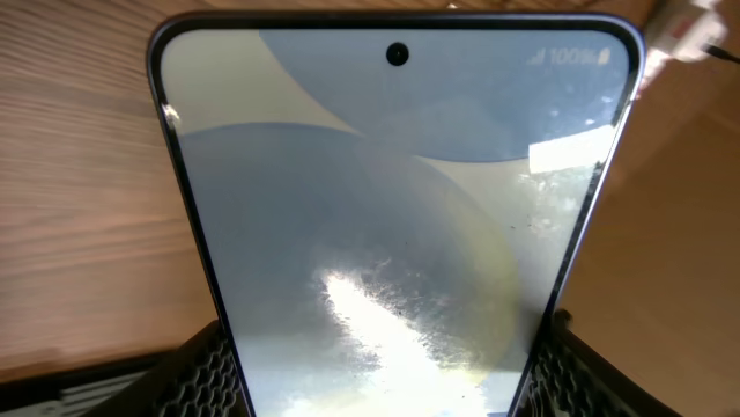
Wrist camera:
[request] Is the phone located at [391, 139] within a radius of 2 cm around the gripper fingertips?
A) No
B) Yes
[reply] A
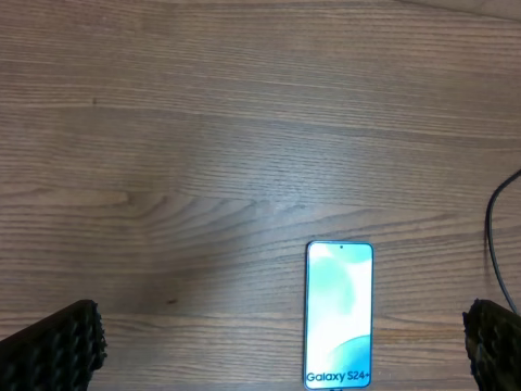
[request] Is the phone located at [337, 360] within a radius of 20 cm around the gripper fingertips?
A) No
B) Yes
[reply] A
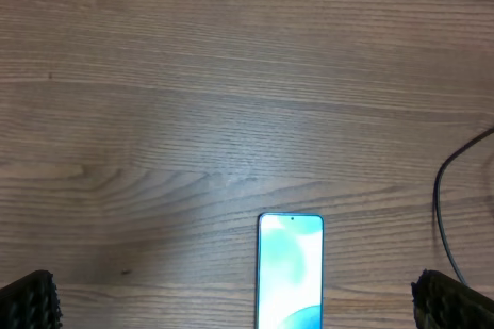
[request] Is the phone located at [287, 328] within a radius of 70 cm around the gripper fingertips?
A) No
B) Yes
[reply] B
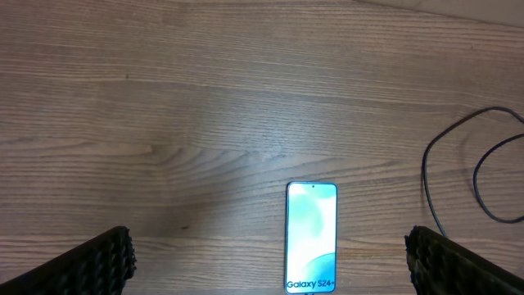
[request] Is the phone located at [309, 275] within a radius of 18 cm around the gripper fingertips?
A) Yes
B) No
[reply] B
